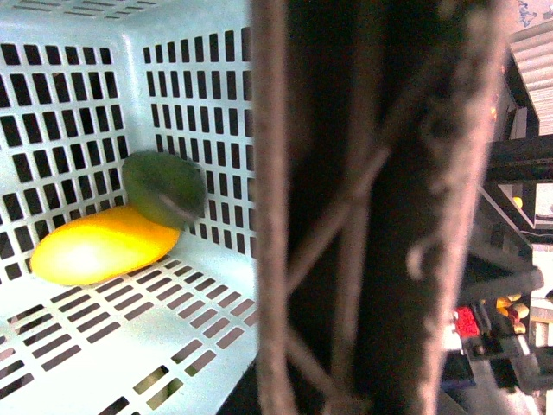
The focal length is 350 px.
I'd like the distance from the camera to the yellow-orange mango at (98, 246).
around 26 cm

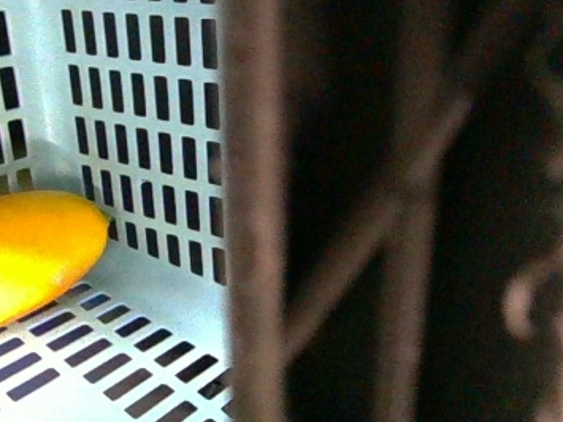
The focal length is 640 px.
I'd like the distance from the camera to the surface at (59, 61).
around 31 cm

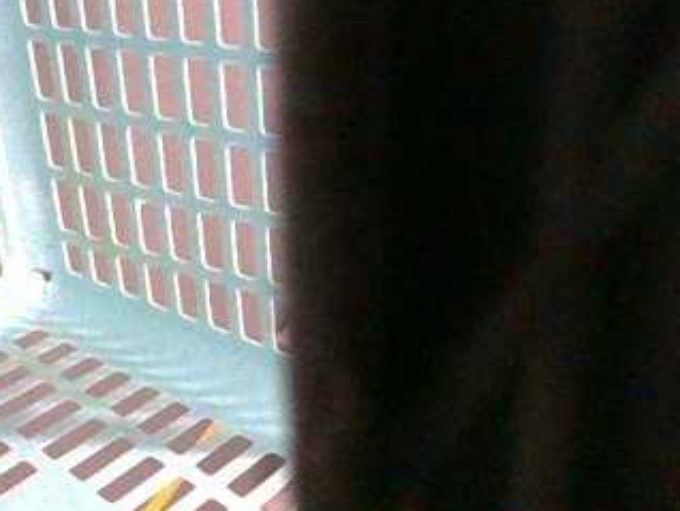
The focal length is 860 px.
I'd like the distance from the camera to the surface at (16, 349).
around 33 cm

